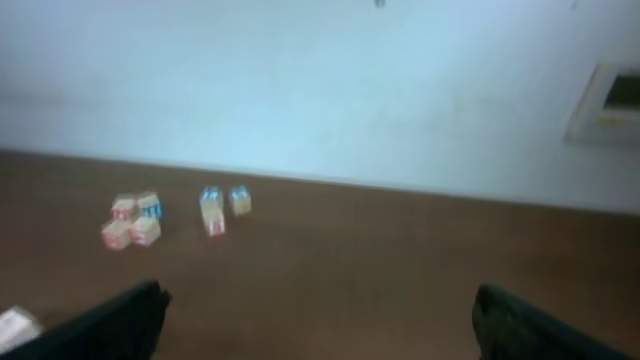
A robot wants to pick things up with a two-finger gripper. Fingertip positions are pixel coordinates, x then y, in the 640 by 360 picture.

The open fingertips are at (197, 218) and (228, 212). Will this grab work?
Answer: Yes

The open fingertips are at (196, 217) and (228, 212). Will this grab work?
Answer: Yes

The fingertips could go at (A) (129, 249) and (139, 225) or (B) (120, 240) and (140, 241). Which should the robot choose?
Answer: A

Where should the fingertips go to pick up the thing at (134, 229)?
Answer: [[102, 239], [158, 241]]

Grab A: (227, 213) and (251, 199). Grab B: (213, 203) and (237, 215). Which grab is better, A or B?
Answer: A

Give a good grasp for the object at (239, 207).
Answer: [[227, 200], [255, 210]]

